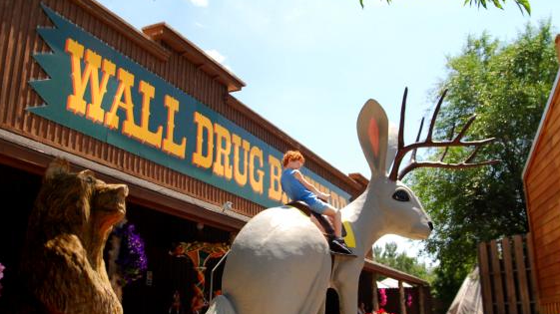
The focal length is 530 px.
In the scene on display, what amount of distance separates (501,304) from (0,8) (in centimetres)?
1511

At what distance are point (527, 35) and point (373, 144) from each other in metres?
25.3

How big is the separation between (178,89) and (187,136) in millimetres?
968

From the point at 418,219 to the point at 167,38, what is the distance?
22.7 ft

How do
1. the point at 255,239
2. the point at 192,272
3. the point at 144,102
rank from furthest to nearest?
the point at 192,272
the point at 144,102
the point at 255,239

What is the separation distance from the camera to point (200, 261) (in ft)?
34.0

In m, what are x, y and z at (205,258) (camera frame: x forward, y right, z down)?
(10.42, -1.47, 2.00)

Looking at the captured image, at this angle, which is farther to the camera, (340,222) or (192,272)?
(192,272)

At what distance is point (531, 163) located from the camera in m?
12.4

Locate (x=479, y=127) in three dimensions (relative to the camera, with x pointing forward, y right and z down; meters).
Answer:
(24.04, 8.93, -1.34)

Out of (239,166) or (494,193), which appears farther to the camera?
(494,193)

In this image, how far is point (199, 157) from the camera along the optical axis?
1089 cm

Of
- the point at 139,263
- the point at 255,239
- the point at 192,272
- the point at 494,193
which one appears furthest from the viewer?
the point at 494,193

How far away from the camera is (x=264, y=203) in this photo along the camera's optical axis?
13.4 m

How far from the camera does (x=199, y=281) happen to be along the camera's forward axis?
10410 mm

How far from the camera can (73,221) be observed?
480 centimetres

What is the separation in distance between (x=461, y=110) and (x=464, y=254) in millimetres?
7164

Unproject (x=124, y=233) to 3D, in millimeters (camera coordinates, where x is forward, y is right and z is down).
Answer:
(7768, -2286, 1128)

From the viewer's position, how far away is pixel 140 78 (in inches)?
380

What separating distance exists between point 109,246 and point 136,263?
91cm

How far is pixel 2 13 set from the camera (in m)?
7.26

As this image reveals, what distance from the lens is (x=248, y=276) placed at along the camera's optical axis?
139 inches

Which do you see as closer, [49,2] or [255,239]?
[255,239]
